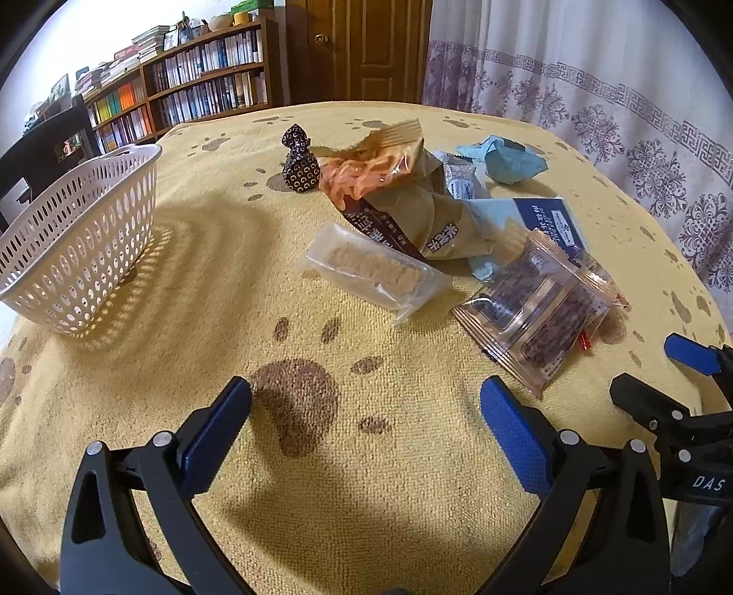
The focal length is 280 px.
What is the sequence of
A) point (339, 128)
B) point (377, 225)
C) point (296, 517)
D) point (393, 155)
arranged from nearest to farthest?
point (296, 517) → point (393, 155) → point (377, 225) → point (339, 128)

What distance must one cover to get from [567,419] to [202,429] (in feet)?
0.517

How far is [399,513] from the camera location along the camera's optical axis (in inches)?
3.35

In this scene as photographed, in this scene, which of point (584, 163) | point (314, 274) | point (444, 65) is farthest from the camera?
point (444, 65)

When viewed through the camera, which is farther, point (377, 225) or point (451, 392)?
point (377, 225)

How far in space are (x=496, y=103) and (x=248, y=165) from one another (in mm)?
1063

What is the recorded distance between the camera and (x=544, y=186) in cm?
25.8

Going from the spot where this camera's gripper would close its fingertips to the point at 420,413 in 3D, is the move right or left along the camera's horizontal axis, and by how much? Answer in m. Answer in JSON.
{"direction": "right", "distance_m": 0.025}

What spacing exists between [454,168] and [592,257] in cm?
11.2

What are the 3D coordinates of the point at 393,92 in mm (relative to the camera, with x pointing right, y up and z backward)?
(177, 1237, -1344)

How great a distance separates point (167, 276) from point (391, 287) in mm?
145

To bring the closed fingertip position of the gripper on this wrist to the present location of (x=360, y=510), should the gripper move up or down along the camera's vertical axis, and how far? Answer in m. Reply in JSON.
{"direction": "down", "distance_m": 0.046}

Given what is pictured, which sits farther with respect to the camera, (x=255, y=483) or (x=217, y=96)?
(x=217, y=96)

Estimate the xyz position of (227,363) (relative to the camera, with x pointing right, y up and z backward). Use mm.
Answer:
(-66, -31, -123)

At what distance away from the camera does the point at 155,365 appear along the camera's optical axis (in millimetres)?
117

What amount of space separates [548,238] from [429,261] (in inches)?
3.07

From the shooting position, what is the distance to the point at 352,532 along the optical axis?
0.080m

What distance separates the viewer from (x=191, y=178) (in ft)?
0.777

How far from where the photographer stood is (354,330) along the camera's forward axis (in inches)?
5.44

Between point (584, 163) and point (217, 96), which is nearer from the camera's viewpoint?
point (584, 163)

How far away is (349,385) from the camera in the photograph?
0.396 feet

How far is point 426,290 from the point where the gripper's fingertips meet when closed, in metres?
0.051

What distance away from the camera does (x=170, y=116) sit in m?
1.159

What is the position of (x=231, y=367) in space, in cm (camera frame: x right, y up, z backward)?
(-6.3, -3.2, -12.2)

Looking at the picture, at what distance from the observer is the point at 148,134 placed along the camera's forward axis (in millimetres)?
1175

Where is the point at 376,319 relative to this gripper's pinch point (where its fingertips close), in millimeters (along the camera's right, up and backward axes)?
(7, 25, -12)

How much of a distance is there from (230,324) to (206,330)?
1.4cm
